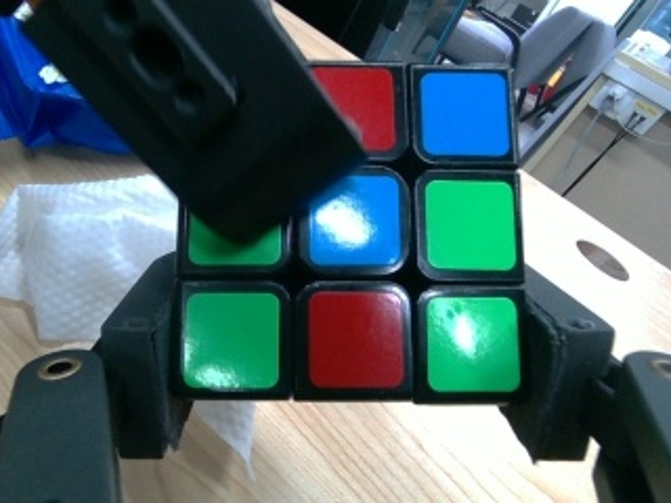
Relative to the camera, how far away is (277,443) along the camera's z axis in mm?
161

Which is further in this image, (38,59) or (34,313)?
(38,59)

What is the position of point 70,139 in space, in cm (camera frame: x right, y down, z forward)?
(-13.1, -5.5, 21.3)

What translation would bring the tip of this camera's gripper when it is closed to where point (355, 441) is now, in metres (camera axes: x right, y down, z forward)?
(0.008, 0.067, 0.064)

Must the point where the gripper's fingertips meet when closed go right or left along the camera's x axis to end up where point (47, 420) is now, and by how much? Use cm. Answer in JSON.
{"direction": "left", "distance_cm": 3.3}

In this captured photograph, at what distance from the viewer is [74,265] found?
154mm

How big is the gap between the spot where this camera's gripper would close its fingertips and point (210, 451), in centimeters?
8.1

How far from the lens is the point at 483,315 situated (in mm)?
78

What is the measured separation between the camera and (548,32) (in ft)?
10.502

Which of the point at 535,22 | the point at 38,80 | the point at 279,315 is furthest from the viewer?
the point at 535,22

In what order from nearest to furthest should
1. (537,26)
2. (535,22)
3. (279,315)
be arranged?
(279,315)
(537,26)
(535,22)

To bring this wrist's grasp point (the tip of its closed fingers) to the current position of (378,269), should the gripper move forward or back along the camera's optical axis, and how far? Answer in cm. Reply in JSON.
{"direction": "back", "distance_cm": 3.4}

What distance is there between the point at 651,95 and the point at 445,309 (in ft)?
5.202

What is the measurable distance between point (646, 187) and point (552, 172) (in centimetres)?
25.3

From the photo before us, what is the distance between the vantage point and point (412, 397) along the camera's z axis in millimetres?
75

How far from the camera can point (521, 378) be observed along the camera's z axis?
0.078 meters

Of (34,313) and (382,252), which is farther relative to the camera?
(34,313)

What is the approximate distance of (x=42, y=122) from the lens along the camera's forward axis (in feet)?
0.642

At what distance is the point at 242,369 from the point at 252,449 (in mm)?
98

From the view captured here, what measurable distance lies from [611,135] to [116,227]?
1.563m

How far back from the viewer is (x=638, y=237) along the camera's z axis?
144.7cm

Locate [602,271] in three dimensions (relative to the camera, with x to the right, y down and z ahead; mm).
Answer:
(220, 17, 396)

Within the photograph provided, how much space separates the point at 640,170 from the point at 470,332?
158.2 centimetres

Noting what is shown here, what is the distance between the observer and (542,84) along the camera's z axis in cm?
354.8

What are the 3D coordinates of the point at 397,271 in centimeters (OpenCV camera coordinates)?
(1.0, 0.3, 7.9)

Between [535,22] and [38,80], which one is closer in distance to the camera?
[38,80]

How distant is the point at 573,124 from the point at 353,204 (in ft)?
5.257
